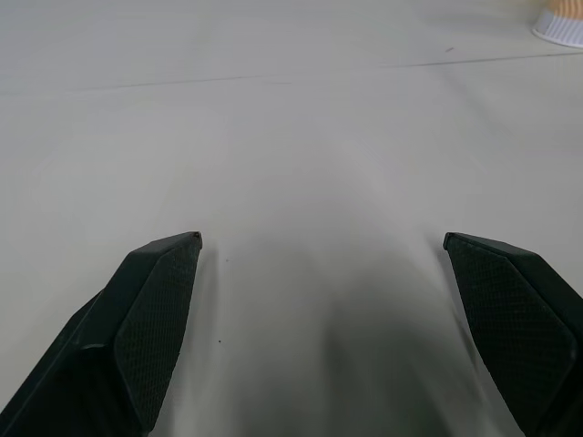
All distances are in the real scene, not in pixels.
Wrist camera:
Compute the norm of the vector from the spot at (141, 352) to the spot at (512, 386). 2.8 in
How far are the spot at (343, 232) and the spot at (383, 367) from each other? 1.8 in
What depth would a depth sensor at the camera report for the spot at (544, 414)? 2.4 in
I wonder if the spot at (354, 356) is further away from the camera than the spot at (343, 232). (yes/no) No
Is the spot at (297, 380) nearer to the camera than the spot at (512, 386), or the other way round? The spot at (512, 386)
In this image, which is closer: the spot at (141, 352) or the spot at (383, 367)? The spot at (141, 352)
